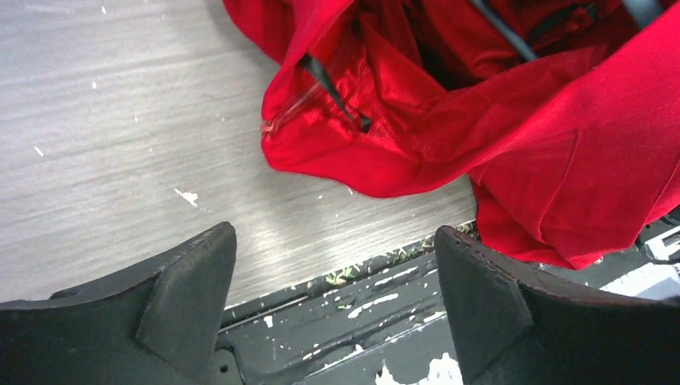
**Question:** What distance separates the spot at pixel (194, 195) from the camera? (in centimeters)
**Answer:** 29.7 centimeters.

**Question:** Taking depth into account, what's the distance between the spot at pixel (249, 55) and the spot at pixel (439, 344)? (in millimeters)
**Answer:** 324 millimeters.

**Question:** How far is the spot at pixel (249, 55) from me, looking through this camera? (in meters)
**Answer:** 0.331 meters.

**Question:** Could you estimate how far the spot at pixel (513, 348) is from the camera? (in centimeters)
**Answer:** 8.1 centimeters.

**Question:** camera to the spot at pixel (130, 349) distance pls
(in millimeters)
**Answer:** 69 millimeters.

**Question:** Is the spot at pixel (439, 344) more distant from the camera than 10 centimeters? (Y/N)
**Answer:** Y.

